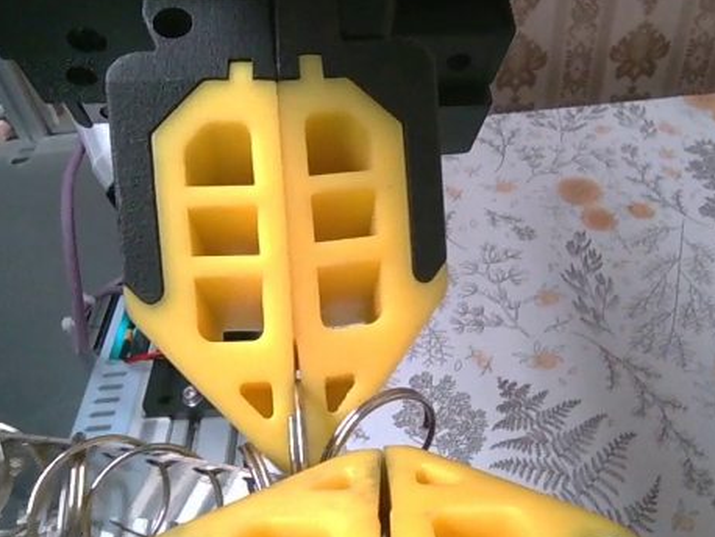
Prompt: In this picture, how far from the camera is the spot at (637,119) in centimetres? Answer in a sentence.
Response: The estimated depth of the spot at (637,119) from the camera is 61.6 cm.

Prompt: Checking: how far is the spot at (481,136) from my camera right now in centimetres? Answer in a sentence.
Response: The estimated depth of the spot at (481,136) from the camera is 62.0 cm.

Prompt: Using depth, how far is the spot at (167,437) from the spot at (637,119) in centimetres? Answer in a sentence.
Response: The 3D distance between the spot at (167,437) and the spot at (637,119) comes to 53.5 cm.

Prompt: The spot at (167,437) — depth in centimetres? Answer in a sentence.
Response: Measured from the camera, the spot at (167,437) is 40.8 cm away.

Prompt: How far away from the viewer does the spot at (56,33) sit in centimetres? Answer in a sentence.
Response: Looking through the camera, the spot at (56,33) is about 10.8 cm away.

